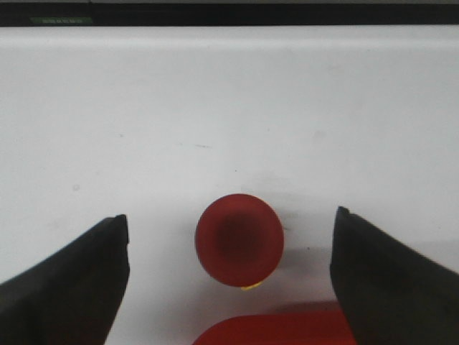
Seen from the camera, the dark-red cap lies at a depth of 14.4 cm.
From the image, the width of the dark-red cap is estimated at 3.7 cm.
